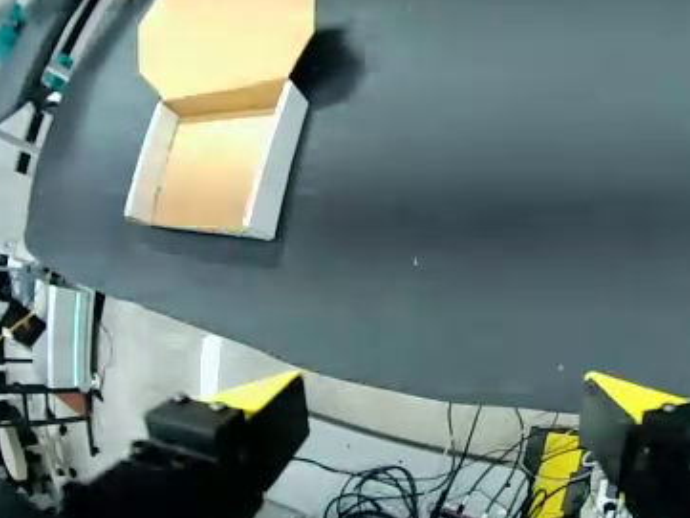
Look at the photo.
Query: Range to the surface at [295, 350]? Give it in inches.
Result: Around 13.7 inches.
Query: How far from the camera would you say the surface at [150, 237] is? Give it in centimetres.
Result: 45.0 centimetres or so.
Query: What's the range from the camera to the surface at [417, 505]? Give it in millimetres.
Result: Estimated at 887 millimetres.
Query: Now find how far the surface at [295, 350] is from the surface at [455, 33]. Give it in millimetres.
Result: Estimated: 332 millimetres.
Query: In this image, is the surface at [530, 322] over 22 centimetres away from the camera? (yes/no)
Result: Yes.
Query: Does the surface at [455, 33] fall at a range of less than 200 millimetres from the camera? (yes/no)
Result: No.
